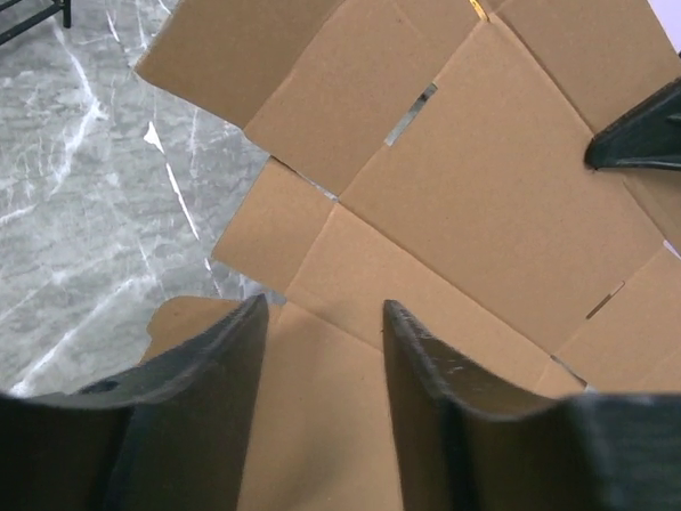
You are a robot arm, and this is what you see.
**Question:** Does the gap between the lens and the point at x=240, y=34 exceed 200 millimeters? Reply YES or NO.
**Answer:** NO

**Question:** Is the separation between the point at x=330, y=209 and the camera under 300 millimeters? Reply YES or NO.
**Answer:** YES

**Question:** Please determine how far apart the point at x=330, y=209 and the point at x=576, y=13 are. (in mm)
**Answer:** Around 124 millimeters

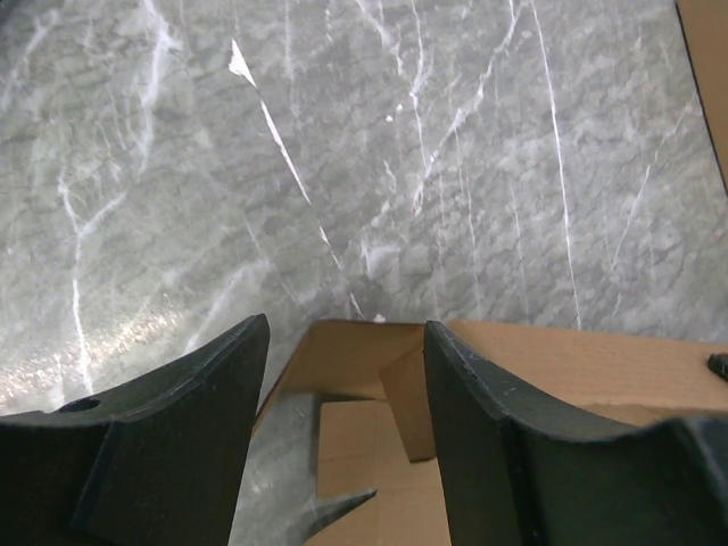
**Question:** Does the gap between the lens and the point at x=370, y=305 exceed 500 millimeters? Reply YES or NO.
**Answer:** NO

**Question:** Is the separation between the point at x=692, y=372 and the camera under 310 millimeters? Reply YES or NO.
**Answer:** YES

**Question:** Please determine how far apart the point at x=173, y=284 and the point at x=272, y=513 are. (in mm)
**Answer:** Around 124 millimeters

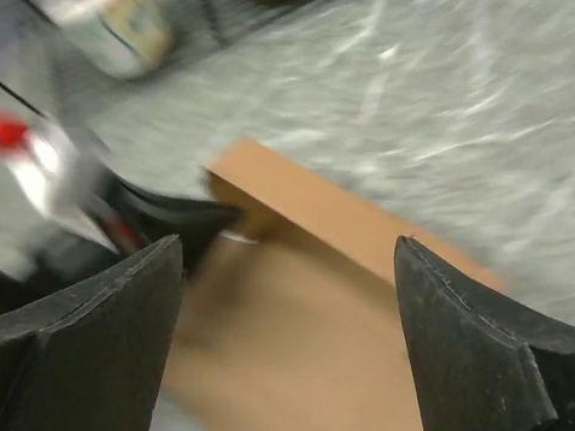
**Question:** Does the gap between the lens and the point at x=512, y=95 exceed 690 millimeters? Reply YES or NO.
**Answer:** NO

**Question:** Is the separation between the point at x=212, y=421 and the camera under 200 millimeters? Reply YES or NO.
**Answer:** NO

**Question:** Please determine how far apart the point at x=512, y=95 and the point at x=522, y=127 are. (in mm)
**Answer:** Around 34 millimeters

